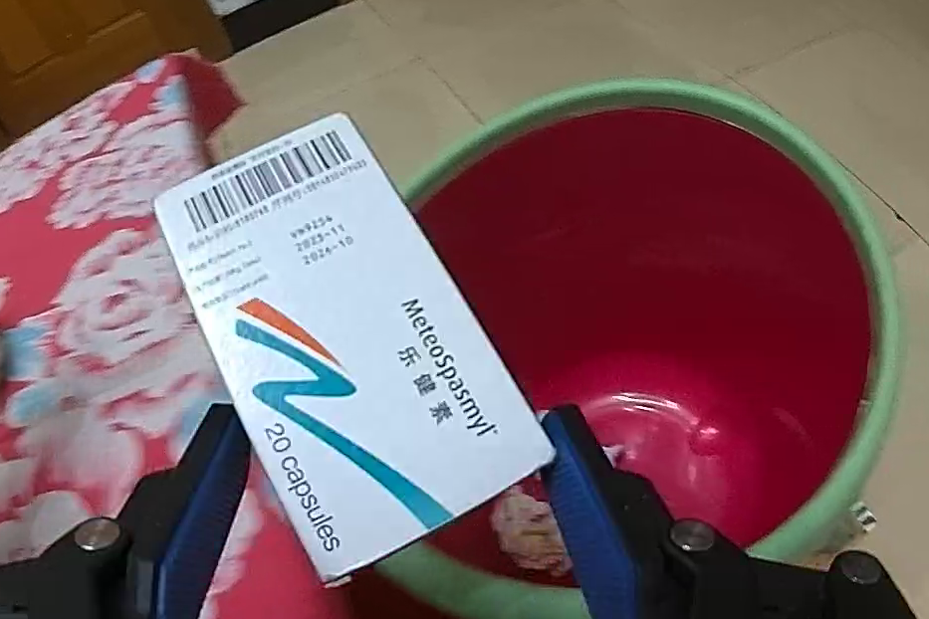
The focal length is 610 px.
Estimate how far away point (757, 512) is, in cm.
31.0
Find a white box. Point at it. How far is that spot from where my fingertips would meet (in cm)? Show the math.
Where the fingertips would meet: pixel (396, 430), depth ≈ 12.9 cm
White box: pixel (380, 412), depth ≈ 10.9 cm
Ahead = object depth - fingertip depth = 10.9 - 12.9 = -2.0 cm
Right of the fingertips ≈ -0.3 cm
Down from the fingertips ≈ -0.9 cm
Straight-line distance = sqrt(ahead^2 + right^2 + down^2) = sqrt((-2.0)^2 + (-0.3)^2 + (-0.9)^2) = 2.2 cm
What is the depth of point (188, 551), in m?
0.079
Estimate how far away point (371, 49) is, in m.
1.488
